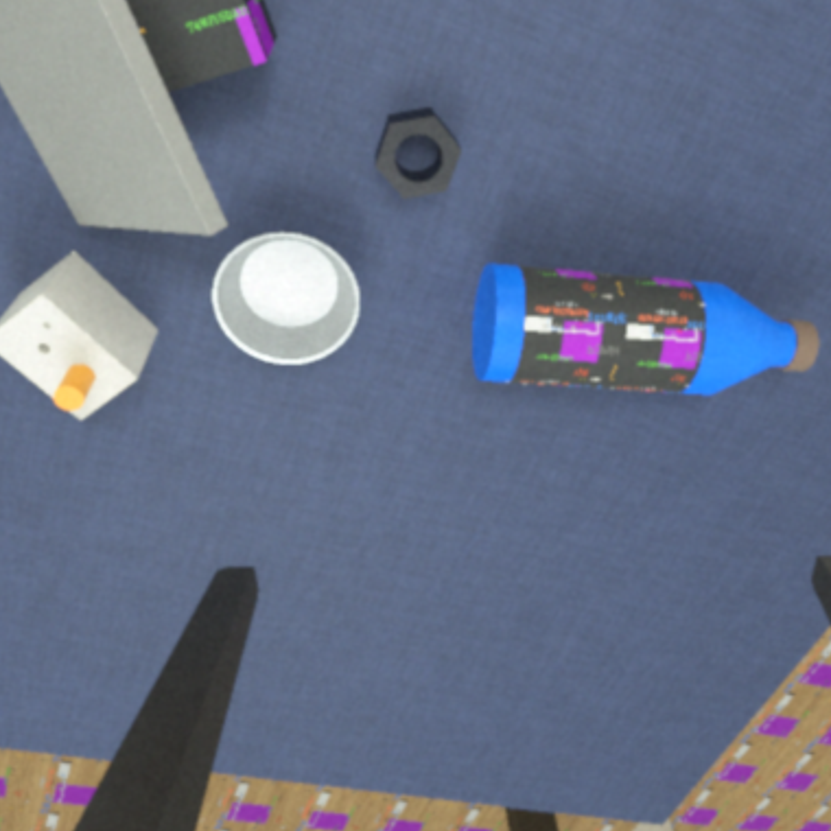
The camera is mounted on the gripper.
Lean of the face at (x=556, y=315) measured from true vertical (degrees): 53
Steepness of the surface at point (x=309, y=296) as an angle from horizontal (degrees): 0
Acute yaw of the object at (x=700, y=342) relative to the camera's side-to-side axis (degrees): 6
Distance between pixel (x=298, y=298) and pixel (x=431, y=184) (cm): 10
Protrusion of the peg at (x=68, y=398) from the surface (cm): 2
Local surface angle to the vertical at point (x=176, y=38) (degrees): 90
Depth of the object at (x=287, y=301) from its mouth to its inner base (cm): 2
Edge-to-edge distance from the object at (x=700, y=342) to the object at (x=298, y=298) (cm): 7
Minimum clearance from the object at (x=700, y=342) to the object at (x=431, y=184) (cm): 5
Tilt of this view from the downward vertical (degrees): 34
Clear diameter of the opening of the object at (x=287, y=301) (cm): 7
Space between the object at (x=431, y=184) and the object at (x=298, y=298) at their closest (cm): 5
